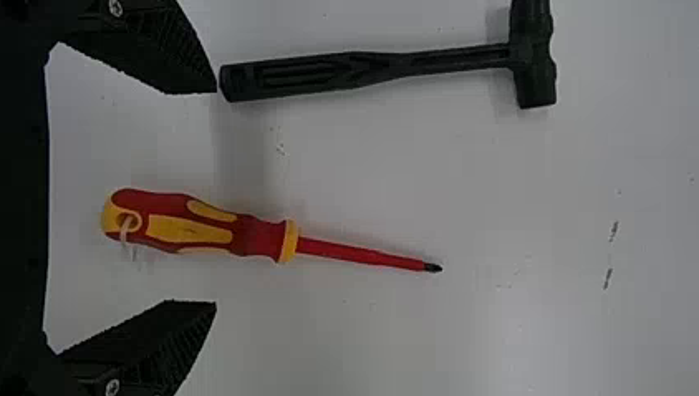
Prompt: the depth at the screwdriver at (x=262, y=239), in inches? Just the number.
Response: 7.9

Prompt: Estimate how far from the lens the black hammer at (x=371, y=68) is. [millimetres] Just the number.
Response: 206

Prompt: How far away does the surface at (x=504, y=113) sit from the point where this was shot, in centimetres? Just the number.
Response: 24.3

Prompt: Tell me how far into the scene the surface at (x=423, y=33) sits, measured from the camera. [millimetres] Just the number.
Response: 226

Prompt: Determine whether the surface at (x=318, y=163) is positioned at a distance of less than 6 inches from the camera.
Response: Nope

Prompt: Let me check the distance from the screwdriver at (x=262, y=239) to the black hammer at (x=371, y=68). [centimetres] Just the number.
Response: 11.5

